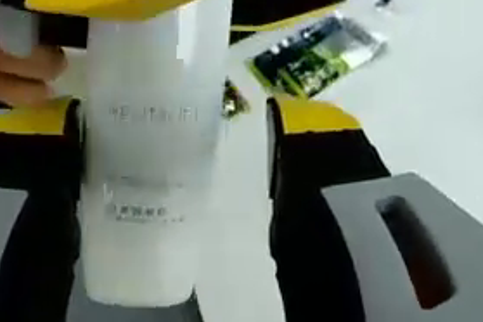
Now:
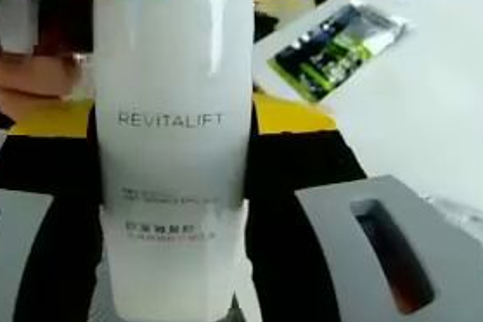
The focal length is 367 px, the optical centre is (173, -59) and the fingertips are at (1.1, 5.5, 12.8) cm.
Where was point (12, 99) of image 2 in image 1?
out of view
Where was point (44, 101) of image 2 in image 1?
[29, 86]
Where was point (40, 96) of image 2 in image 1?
[26, 79]
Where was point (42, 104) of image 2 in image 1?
[27, 91]
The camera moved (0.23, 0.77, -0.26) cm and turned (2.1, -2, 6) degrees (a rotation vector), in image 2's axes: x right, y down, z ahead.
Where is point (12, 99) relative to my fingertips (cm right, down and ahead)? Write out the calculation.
In image 1: out of view, so can't triangulate
Depth ≈ 14.9 cm
Right of the camera ≈ -7.5 cm
Down from the camera ≈ 7.4 cm
From the fingertips = (right, down, depth) - fingertips = (-7.5, 7.4, 14.9) - (1.1, 5.5, 12.8) = (-8.6, 1.9, 2.1) cm
Between the fingers? no
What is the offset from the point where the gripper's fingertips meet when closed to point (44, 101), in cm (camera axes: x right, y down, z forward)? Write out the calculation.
In image 1: (29, 86)
Lens distortion: too large to triangulate
Depth ≈ 15.1 cm
Right of the camera ≈ -6.0 cm
Down from the camera ≈ 7.4 cm
From the fingertips = (right, down, depth) - fingertips = (-6.0, 7.4, 15.1) - (1.1, 5.5, 12.8) = (-7.1, 1.9, 2.3) cm
Between the fingers? no
